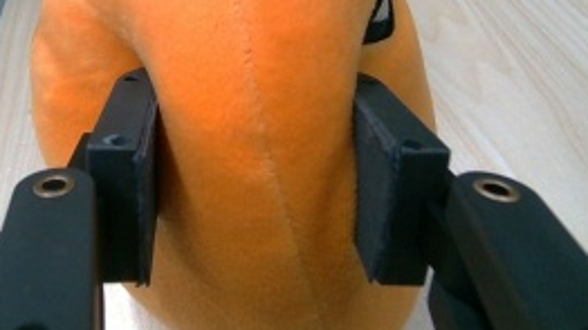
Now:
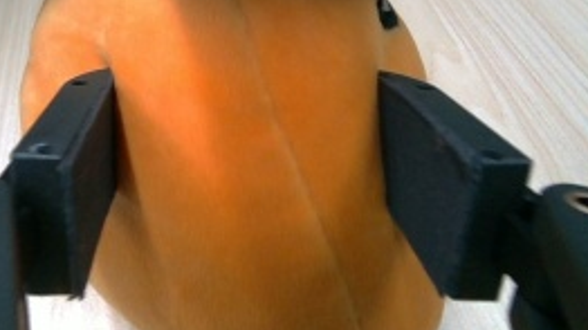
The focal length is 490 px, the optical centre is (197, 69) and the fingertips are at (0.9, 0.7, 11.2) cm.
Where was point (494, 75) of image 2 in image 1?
[501, 32]
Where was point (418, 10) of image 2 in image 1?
out of view
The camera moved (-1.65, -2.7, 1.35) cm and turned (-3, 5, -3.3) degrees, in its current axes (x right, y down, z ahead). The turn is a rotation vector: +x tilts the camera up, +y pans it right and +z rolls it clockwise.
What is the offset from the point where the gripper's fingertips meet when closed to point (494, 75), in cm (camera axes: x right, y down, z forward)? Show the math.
Match in image 1: (501, 32)
Lens distortion: small
Corrected for the turn = (501, 32) rotated by (3, -5, 3.3) degrees = (448, 24)
Disparity in y = 24 - 75 = -51 px
Pixels from centre = 24 - 69 = -45 px
Depth = (focal length × move down - pixels from centre × move ahead) / disparity = (490 × (-2.7) - (-45) × 1.35) / (-51) = (-1323 - (-60.75)) / (-51) = -1262.25 / (-51) = 24.8 cm
Right of the camera = (x - centre x) × depth / focal length = (494 - 197) × 24.8 / 490 = 15.0 cm
Down from the camera = (y - centre y) × depth / focal length = (75 - 69) × 24.8 / 490 = 0.3 cm
Offset = (right, down, depth) - fingertips = (15.0, 0.3, 24.8) - (0.9, 0.7, 11.2) = (14.1, -0.4, 13.6) cm
If I closed now, would that point be between the fingertips? no
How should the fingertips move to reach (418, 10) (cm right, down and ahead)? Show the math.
Match in image 1: out of view, so can't triangulate
Depth ≈ 28.1 cm
Right of the camera = (x - centre x) × depth / focal length = (418 - 197) × 28.1 / 490 = 12.7 cm
Down from the camera = (y - centre y) × depth / focal length = (10 - 69) × 28.1 / 490 = -3.4 cm
Offset = (right, down, depth) - fingertips = (12.7, -3.4, 28.1) - (0.9, 0.7, 11.2) = (11.8, -4.1, 16.9) cm
If I closed now, would that point be between the fingertips? no
